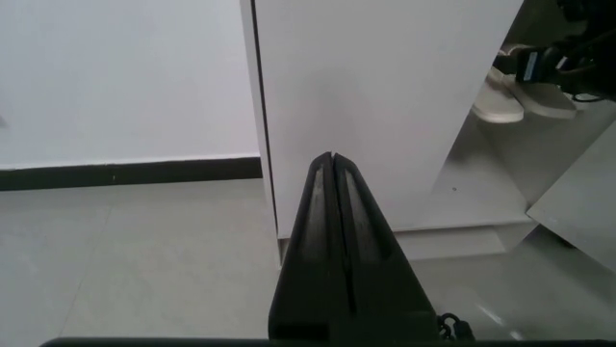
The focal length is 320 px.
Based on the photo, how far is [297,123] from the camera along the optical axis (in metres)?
0.314

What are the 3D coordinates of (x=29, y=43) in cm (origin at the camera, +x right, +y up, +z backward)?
(-41.1, 19.5, -46.3)

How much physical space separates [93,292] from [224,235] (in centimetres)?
23.7

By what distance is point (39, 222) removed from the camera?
0.612 meters

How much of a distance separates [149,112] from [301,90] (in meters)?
0.385

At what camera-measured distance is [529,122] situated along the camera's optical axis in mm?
507

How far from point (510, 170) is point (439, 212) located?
0.570 ft

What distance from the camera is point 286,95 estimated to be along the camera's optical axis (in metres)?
0.289

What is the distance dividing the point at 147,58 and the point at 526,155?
63.3 centimetres

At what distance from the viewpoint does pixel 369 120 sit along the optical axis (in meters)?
0.319

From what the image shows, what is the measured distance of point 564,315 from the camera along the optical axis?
0.545 m

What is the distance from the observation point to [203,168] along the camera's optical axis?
2.121ft

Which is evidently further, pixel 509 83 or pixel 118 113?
pixel 118 113

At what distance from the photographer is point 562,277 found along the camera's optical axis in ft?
1.926

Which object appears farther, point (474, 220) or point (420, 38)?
point (474, 220)

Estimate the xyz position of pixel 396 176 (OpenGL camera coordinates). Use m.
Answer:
(0.110, -0.001, -0.388)

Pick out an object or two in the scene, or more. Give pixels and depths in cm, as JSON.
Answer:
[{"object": "floor", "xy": [125, 260], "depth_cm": 57.2}]
